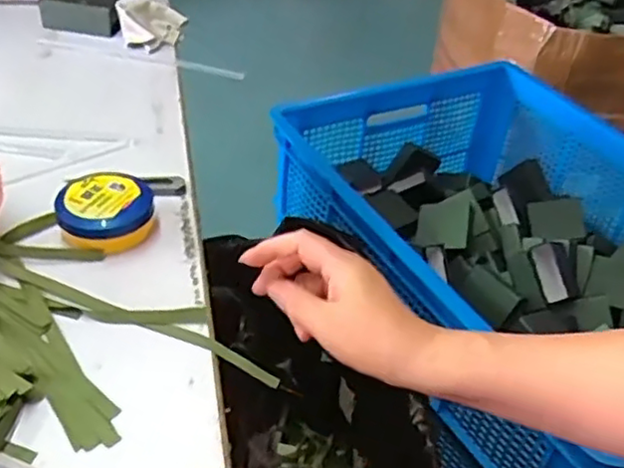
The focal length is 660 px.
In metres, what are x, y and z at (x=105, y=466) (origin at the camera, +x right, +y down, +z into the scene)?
(-0.117, 0.132, 0.373)

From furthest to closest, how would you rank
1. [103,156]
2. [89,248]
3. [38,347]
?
[103,156]
[89,248]
[38,347]

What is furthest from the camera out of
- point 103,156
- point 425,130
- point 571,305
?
point 425,130

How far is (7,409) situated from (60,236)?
0.154 m

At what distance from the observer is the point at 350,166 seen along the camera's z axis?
1249 mm

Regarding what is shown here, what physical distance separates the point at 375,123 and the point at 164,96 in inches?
25.35

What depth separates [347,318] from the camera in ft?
1.381

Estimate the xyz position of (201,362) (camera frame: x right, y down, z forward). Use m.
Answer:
(-0.073, 0.085, 0.434)

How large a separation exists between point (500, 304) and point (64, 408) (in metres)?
0.762

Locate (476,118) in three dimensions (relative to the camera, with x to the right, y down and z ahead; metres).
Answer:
(0.347, -0.243, 1.383)

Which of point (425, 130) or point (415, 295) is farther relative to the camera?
point (425, 130)

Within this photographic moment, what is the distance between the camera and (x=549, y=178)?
4.342ft

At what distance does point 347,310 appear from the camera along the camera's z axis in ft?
1.387

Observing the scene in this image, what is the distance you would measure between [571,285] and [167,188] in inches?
27.76

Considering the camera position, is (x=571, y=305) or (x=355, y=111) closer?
(x=571, y=305)

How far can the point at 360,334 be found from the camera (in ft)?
1.363

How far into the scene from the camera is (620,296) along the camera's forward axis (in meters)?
1.041

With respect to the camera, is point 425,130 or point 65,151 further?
point 425,130

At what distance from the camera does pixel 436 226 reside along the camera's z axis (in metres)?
1.141

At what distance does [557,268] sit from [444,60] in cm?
110.0

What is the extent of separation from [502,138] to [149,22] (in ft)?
2.862

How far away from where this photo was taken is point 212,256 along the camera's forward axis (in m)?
0.993

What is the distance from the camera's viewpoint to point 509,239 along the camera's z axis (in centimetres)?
115.8
